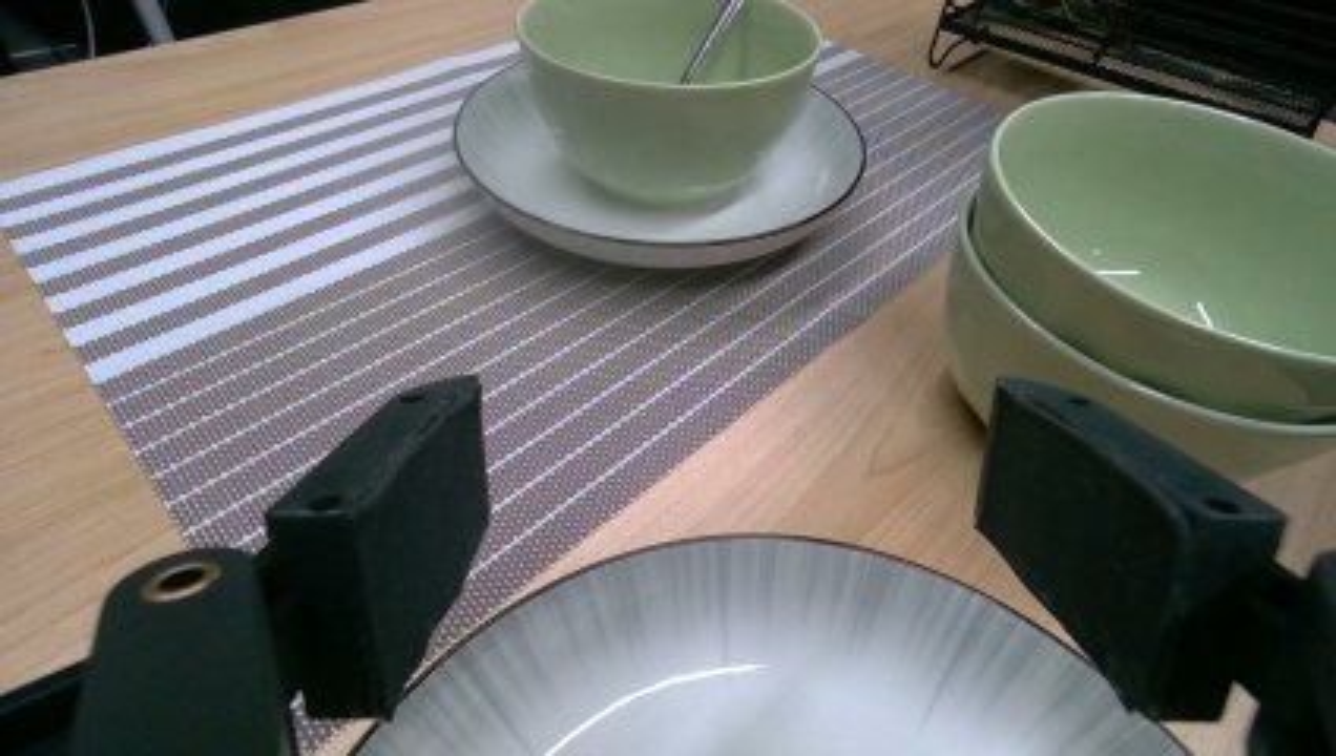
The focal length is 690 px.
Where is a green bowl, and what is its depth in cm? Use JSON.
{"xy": [666, 140], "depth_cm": 31.9}
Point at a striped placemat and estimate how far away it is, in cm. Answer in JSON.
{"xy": [275, 263], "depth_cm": 28.1}
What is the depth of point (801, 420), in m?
0.291
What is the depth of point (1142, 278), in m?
0.298
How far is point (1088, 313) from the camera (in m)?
0.209
